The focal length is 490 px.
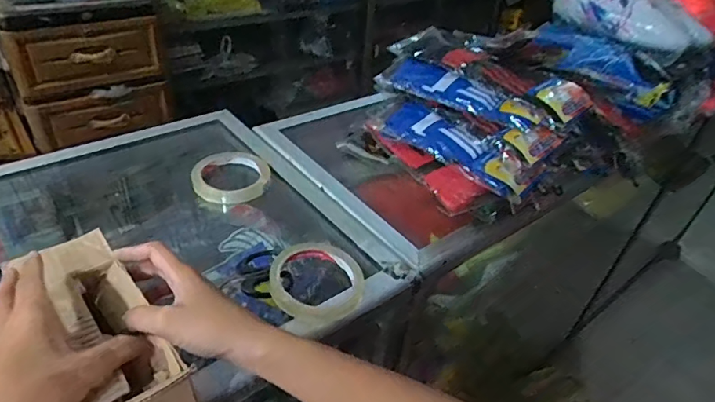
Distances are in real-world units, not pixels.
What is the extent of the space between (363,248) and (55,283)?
0.987 feet

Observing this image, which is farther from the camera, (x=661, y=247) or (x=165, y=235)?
(x=661, y=247)

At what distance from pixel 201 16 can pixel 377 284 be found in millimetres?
1628

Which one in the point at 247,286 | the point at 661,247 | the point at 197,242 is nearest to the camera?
the point at 247,286

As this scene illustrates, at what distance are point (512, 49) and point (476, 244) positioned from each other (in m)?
0.291

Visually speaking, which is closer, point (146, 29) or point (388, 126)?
point (388, 126)

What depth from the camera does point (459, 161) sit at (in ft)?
2.120

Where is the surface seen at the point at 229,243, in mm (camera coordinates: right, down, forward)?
(-167, 56, 642)

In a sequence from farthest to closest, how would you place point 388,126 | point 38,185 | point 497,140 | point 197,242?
1. point 197,242
2. point 38,185
3. point 388,126
4. point 497,140

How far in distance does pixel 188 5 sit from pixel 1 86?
0.695 metres

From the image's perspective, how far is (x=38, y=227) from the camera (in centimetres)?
171.2

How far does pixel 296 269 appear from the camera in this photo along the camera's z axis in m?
0.607

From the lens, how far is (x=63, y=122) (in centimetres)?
154.9

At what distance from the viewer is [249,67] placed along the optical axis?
81.05 inches

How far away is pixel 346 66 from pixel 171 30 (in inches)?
33.96

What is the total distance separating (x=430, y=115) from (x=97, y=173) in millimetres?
1581

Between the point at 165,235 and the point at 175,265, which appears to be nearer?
the point at 175,265

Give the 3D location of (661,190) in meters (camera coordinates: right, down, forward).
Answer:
(1.107, -0.039, 1.798)

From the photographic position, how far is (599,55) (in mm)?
867

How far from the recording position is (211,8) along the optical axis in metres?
1.862

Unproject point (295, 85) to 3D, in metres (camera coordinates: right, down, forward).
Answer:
(-0.269, -0.499, 2.126)

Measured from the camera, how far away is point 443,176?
0.639m

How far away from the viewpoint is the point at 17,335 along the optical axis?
0.288 m
